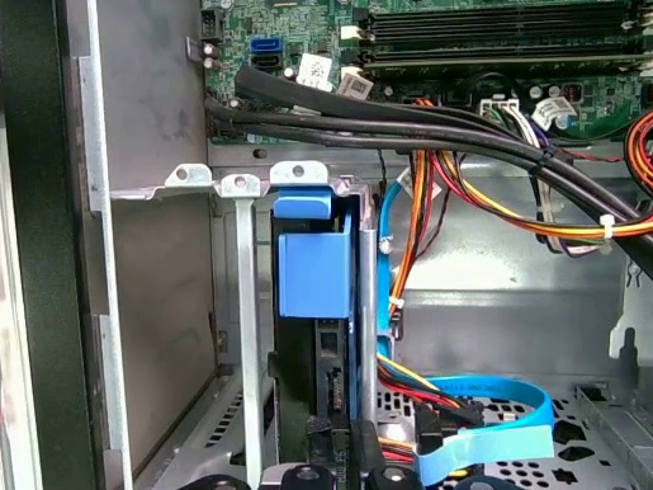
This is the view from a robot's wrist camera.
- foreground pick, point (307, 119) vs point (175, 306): point (307, 119)
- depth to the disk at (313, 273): 151 millimetres
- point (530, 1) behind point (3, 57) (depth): 124 millimetres
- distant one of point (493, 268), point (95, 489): point (493, 268)
